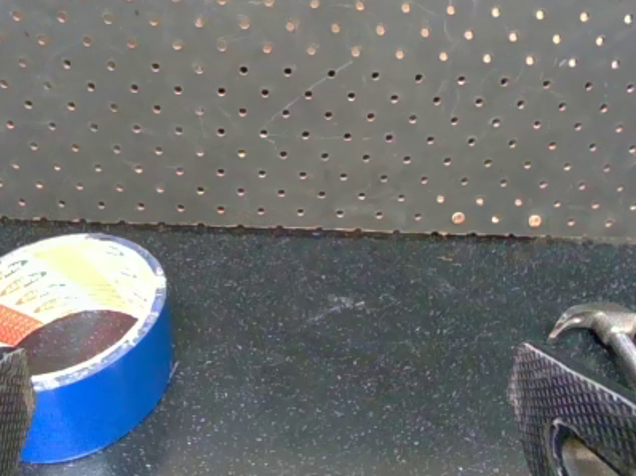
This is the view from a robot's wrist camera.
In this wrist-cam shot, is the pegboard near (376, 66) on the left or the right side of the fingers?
right
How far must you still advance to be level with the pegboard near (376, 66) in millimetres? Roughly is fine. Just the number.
228
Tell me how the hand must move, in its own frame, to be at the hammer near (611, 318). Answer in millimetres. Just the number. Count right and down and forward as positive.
(175, 113, 139)
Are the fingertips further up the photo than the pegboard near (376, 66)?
no
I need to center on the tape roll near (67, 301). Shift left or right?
left
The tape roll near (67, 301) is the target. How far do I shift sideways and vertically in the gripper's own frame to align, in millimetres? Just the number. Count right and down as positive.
(-109, 104)
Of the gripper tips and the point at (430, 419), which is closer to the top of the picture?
the gripper tips
